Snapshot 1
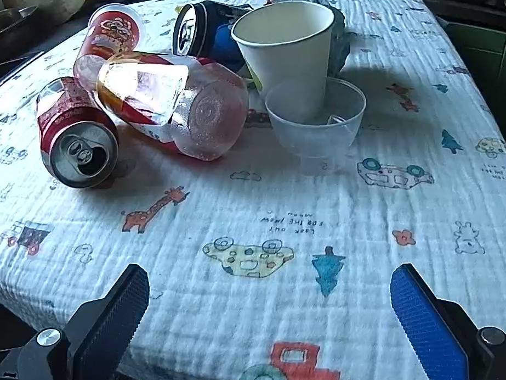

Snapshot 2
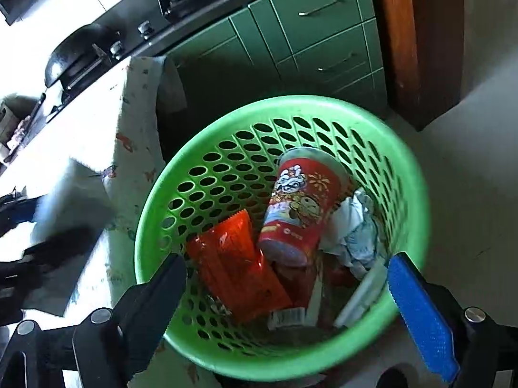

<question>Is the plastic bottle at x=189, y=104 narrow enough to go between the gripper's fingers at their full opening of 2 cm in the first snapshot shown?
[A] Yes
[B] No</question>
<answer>B</answer>
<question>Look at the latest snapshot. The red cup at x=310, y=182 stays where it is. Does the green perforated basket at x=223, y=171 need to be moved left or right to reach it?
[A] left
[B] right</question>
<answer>B</answer>
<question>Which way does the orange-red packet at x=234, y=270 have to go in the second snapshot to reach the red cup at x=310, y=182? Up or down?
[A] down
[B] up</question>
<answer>B</answer>
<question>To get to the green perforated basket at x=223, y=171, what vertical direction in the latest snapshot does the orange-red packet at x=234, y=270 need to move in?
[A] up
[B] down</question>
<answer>A</answer>
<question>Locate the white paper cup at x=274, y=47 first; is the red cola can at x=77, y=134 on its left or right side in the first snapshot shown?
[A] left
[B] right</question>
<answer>A</answer>
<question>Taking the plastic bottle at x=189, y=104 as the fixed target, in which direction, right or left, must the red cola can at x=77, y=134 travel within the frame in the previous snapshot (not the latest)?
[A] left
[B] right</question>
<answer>B</answer>
